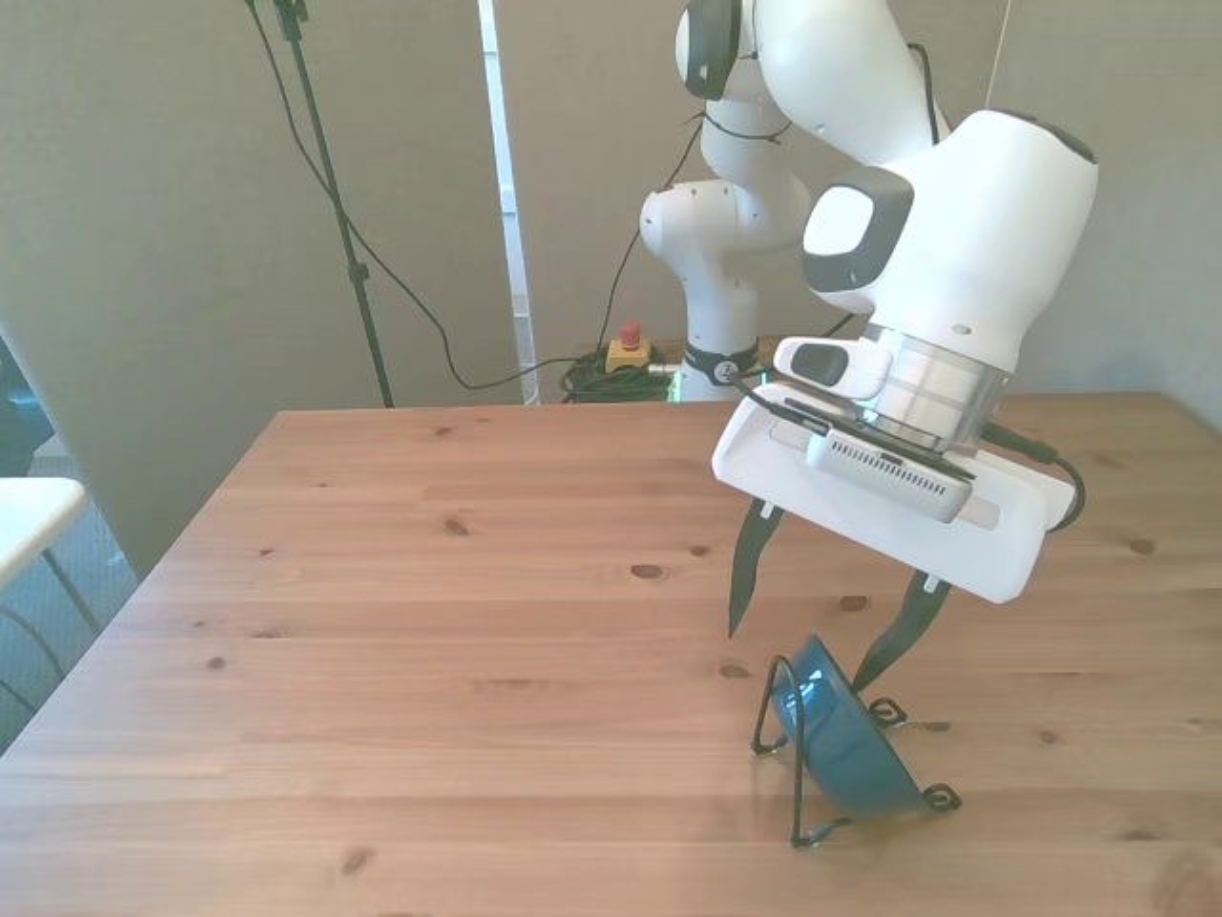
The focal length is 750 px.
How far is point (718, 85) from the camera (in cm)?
76.2
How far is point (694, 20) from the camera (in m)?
0.731
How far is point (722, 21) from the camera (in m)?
0.711
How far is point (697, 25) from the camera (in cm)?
72.8
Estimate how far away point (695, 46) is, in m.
0.736
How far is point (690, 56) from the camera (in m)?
0.746
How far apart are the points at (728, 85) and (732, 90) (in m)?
0.010
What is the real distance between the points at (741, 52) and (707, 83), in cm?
4.5
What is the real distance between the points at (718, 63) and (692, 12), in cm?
5.6
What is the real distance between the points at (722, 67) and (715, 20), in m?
0.042
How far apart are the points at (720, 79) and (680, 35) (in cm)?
6.0
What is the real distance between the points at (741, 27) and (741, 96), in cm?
7.4
